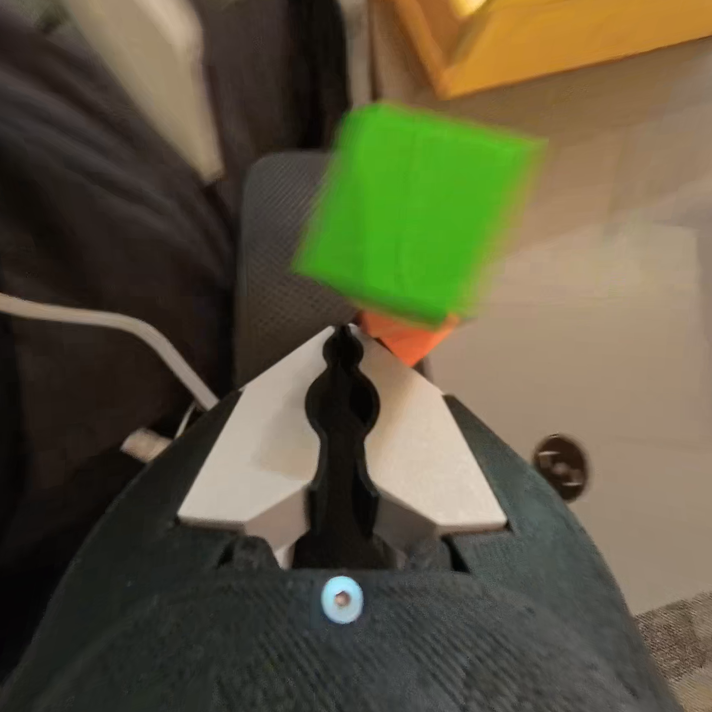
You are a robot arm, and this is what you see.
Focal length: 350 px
What distance separates the spot at [386, 366] from the camera, in centimetres? Answer in a sentence.
Answer: Seen from the camera, the spot at [386, 366] lies at a depth of 10.6 centimetres.
Quick one: depth of the spot at [529, 289], in centimetres? Answer in a sentence.
Answer: Seen from the camera, the spot at [529, 289] lies at a depth of 20.1 centimetres.
In this photo, does the spot at [473, 528] lie less than 8 centimetres from the point the shot was taken from? (yes/no)
Answer: yes
I'd like to know the distance between the spot at [529, 289] and the spot at [473, 528]. (Unit: centimetres) Answer in a sentence.
Answer: The vector from the spot at [529, 289] to the spot at [473, 528] has a length of 17.2 centimetres.
